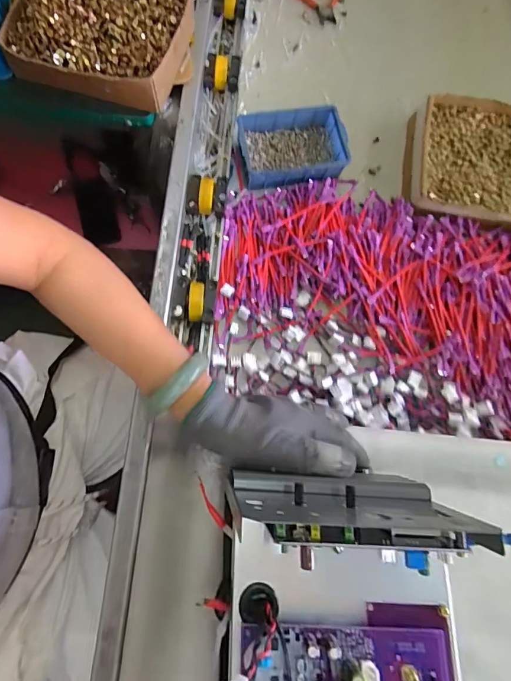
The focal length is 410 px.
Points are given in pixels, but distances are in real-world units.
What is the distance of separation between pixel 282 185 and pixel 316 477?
408mm

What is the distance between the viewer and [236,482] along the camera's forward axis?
0.316 meters

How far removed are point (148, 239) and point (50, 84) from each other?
0.408 meters

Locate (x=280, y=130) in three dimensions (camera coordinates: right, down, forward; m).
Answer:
(0.034, -0.313, 0.579)

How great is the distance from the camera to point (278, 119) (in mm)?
559

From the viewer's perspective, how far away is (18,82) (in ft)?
1.594

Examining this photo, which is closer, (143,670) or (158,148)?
(143,670)

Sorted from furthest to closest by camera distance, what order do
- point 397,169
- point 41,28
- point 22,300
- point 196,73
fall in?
point 22,300 → point 397,169 → point 196,73 → point 41,28

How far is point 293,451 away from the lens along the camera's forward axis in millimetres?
339

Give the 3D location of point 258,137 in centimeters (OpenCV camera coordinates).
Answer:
(0.2, -30.1, 57.2)

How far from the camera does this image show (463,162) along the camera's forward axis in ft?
1.896

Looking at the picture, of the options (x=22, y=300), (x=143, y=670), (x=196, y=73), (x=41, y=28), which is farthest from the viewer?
(x=22, y=300)

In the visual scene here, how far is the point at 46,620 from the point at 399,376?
19.01 inches

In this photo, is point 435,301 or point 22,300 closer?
point 435,301

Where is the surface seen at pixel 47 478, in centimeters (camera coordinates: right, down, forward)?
(-22.4, 14.4, 43.3)

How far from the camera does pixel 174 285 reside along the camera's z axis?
47.4 cm

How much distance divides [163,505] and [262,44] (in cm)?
69.7

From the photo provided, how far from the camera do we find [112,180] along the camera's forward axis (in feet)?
2.648

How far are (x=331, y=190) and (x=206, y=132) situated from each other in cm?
19.9

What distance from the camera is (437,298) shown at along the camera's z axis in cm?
54.7

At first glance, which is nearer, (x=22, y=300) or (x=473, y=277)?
(x=473, y=277)

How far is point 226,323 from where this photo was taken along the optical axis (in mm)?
534

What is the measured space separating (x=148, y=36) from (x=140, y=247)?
1.547ft
